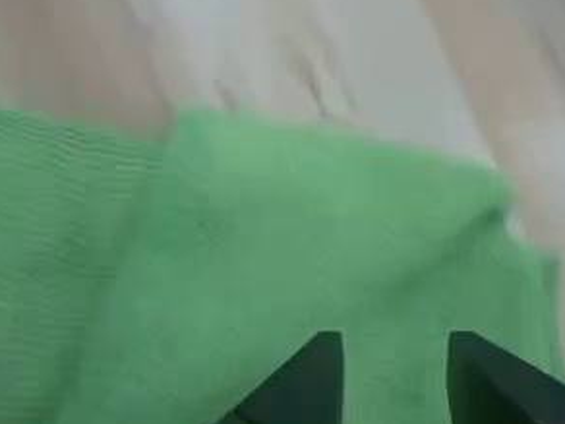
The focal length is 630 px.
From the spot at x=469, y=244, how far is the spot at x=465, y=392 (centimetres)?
9.1 centimetres

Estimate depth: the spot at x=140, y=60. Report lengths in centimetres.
16.0 centimetres

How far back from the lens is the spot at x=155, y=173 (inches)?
5.7 inches

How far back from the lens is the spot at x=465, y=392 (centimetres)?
8.9 centimetres

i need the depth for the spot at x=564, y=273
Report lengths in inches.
7.6 inches

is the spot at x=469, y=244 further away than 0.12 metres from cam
yes

